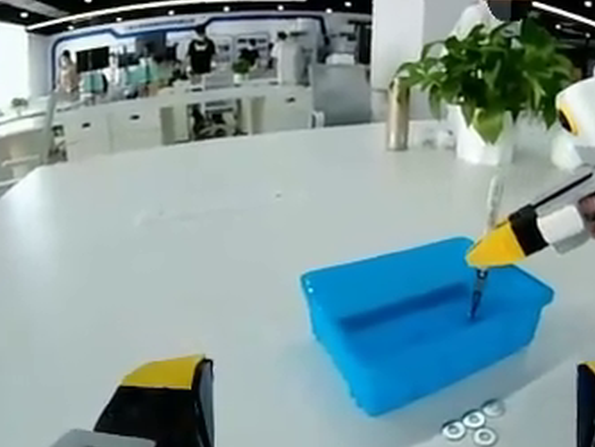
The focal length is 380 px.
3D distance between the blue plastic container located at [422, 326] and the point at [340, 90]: 2486 mm
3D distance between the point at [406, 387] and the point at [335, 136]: 913 mm
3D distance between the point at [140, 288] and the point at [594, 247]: 558 mm
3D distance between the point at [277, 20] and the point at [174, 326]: 5101 mm
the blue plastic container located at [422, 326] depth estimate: 305 mm
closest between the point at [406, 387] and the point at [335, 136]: The point at [406, 387]
